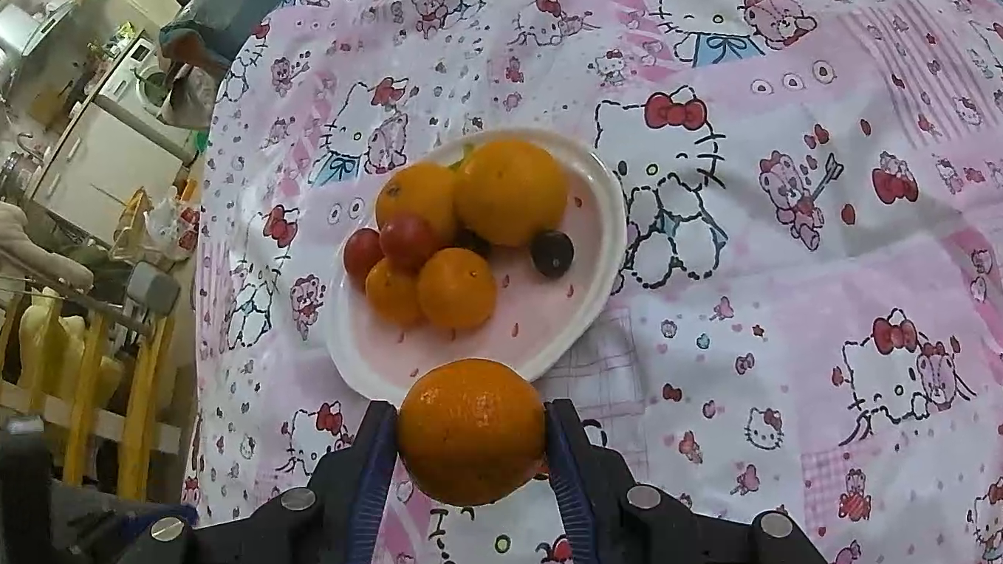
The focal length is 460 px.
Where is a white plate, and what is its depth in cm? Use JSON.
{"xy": [593, 294], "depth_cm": 21.0}
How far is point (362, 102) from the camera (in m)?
0.413
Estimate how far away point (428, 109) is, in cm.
35.6
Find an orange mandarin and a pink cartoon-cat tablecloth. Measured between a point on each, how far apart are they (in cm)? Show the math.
Orange mandarin: pixel (471, 431), depth ≈ 10.9 cm
Pink cartoon-cat tablecloth: pixel (822, 221), depth ≈ 17.7 cm
Gap across the image ≈ 19.1 cm
Depth gap = 17.7 - 10.9 = 6.8 cm
Straight-line distance = sqrt(gap across the image^2 + depth gap^2) = sqrt(19.1^2 + 6.8^2) = 20.3 cm
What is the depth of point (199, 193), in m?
2.047
